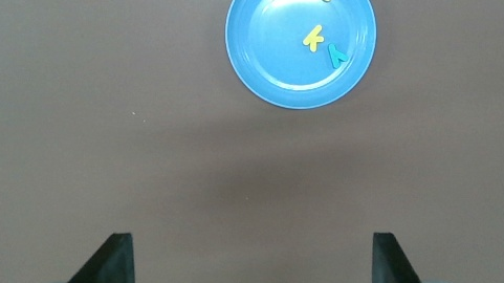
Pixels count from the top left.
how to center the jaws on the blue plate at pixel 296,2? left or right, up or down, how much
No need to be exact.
right: 3 cm and up: 14 cm

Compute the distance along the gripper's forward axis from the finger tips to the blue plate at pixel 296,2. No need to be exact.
39 cm

